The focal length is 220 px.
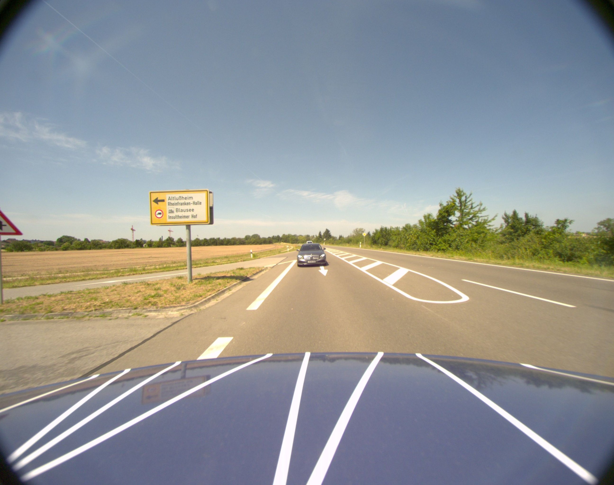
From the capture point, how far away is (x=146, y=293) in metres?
7.31

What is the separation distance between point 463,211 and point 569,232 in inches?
384

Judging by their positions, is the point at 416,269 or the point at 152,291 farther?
the point at 416,269

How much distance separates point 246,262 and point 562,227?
882 inches

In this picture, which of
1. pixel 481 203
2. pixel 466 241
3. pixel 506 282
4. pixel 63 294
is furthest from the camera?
pixel 481 203

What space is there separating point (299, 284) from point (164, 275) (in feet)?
33.2

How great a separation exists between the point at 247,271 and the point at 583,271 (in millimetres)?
16153

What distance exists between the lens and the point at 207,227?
7.81 m

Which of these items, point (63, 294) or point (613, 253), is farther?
point (613, 253)

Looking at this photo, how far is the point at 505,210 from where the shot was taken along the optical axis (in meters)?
34.9

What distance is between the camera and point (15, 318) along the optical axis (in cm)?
530

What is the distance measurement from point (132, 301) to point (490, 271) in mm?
13765

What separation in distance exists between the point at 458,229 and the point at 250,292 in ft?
79.1

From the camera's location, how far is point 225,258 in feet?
97.2

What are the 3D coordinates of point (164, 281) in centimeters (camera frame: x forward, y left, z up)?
(1096, 731, -185)

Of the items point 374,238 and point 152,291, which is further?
point 374,238

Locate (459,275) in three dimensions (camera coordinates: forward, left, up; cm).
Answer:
(910, -640, -127)

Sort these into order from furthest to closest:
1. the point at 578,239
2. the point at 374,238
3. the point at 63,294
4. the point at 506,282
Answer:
the point at 374,238 > the point at 578,239 > the point at 63,294 > the point at 506,282

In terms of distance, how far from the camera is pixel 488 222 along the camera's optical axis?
21739mm

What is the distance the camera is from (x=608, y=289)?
242 inches

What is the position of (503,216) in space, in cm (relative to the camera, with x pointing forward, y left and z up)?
(3551, -3223, 471)

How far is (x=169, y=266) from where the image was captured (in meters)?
19.4

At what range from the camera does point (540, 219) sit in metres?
33.5
